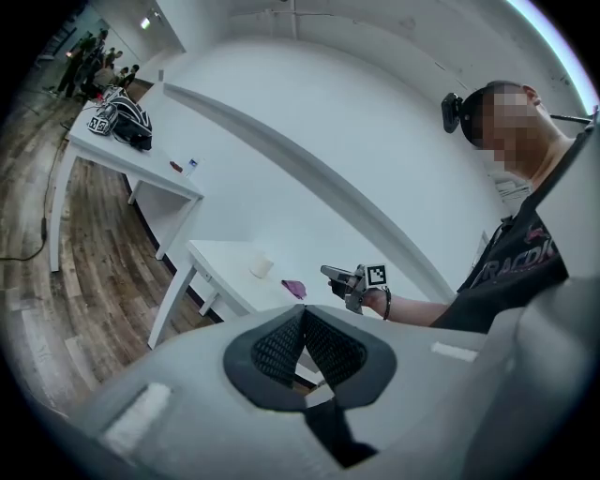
**Who is nearer to the camera, point <297, 173> or point <374, 200>?**
Point <374, 200>

**Give the depth of point <318, 280> relative to the camera.**
94.5 cm

**From this vantage point, how far off is point <387, 159>?**
83.7 cm

**Compute the depth of point <208, 210> in camera coordinates.**
99.1 cm

